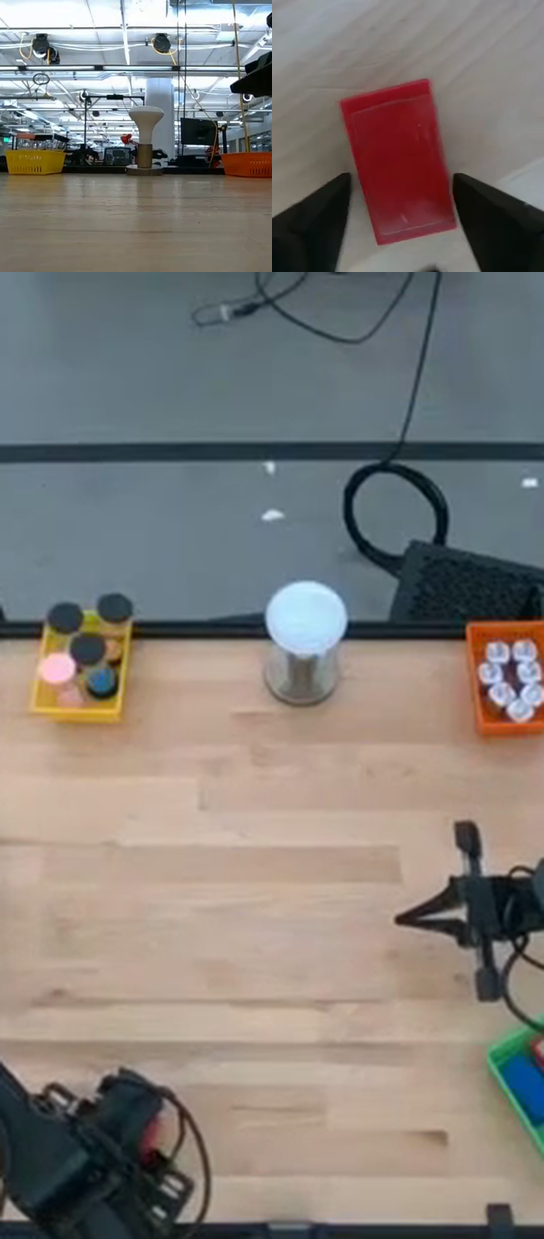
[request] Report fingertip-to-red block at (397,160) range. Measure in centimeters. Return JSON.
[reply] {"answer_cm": 2.2}
